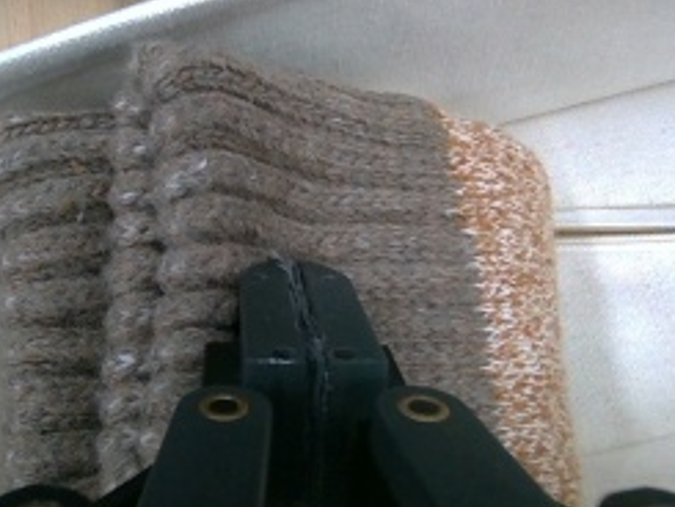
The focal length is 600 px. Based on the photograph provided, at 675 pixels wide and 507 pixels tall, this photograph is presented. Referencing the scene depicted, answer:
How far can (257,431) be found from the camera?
66mm

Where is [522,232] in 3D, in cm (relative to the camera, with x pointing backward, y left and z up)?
(-15.2, -4.3, 0.5)

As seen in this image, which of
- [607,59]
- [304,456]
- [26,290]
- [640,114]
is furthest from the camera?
[640,114]

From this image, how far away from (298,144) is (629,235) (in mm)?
117

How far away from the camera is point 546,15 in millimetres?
146

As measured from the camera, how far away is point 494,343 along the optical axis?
0.450 feet

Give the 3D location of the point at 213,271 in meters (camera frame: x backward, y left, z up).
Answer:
(-0.101, 0.021, -0.003)

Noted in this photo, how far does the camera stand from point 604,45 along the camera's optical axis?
0.167m

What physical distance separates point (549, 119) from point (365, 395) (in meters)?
0.144

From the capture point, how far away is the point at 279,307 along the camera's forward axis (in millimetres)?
91

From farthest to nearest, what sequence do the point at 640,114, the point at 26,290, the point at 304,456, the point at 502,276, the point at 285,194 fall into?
1. the point at 640,114
2. the point at 502,276
3. the point at 285,194
4. the point at 26,290
5. the point at 304,456

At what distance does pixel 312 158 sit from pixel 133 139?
3.9cm

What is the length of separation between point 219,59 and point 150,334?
0.164ft

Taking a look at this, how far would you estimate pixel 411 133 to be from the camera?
0.147m

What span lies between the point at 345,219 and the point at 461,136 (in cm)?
4.0

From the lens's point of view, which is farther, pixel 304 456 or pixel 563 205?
pixel 563 205

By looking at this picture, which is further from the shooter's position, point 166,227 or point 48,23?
point 48,23

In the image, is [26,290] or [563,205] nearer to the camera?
[26,290]

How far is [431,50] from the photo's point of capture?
14.5cm

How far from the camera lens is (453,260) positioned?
14.1cm

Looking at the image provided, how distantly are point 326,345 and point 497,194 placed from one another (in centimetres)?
8.5

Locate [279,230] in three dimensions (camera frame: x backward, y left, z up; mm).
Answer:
(-119, 12, 5)

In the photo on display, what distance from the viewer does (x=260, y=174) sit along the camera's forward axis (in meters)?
0.113
